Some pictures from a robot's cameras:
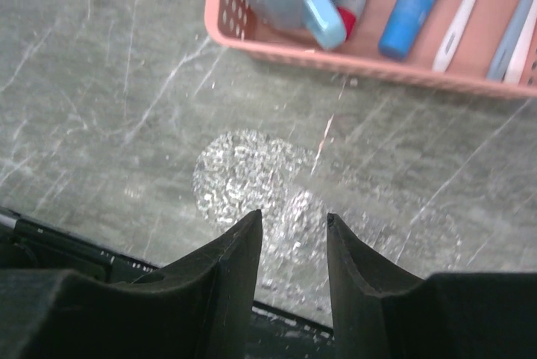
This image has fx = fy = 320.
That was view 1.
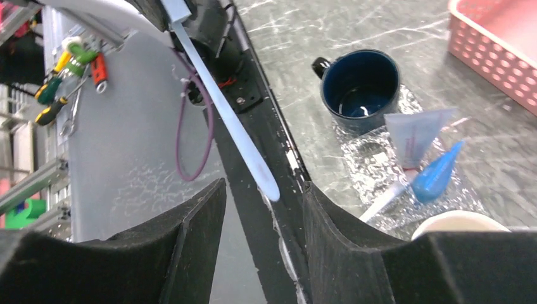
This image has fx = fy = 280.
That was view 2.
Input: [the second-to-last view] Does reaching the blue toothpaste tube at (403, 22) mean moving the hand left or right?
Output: Right, as far as I can tell.
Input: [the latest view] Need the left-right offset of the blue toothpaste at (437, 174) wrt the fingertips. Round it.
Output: My estimate is 5 inches right.
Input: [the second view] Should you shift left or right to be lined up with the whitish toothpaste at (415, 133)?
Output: right
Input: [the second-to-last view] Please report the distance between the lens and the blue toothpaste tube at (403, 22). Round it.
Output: It's about 11 inches away.
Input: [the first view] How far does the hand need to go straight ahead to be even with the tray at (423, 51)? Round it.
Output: Roughly 8 inches.
